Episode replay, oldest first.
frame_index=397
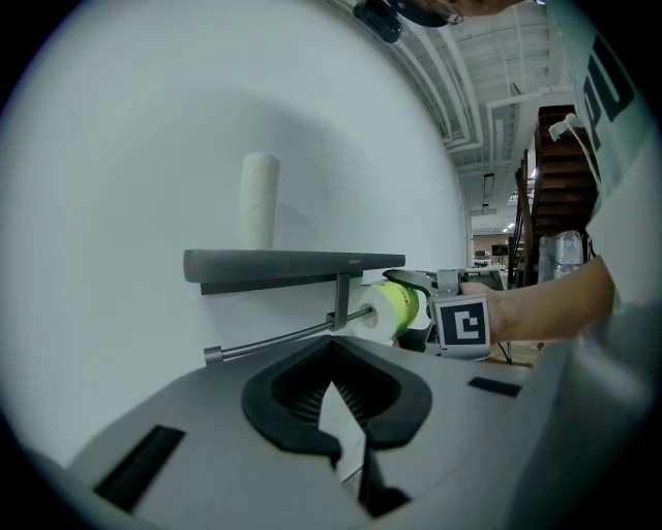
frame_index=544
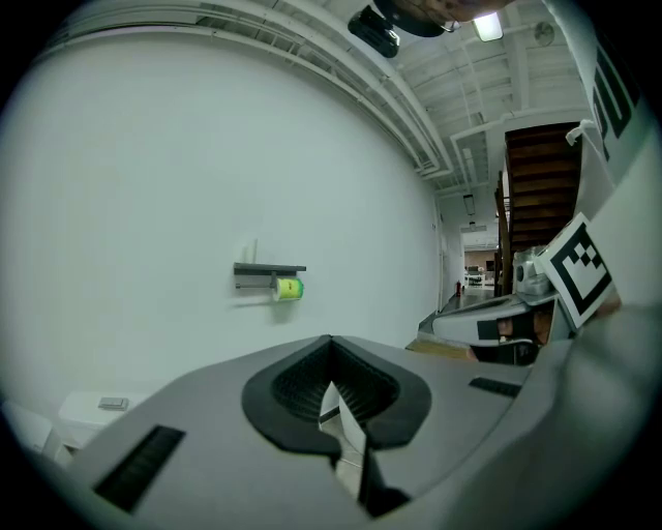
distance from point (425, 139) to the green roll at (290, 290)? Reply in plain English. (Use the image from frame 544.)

Around 2.213 metres.

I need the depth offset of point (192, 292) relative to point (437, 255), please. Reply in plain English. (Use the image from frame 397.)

Looks like -0.587 metres.

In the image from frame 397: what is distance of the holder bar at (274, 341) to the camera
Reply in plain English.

About 0.144 metres from the camera.

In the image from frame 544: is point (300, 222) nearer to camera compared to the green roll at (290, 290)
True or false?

False.

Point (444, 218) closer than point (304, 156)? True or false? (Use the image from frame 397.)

False.

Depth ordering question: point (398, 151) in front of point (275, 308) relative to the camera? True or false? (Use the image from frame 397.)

False.

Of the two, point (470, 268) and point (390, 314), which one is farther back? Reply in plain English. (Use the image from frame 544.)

I think point (470, 268).

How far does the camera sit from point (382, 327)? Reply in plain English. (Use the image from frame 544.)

Its depth is about 1.216 metres.

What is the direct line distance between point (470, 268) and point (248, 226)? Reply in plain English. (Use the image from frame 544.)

It's about 6.074 metres.

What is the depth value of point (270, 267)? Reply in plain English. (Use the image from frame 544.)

0.571 metres or so.

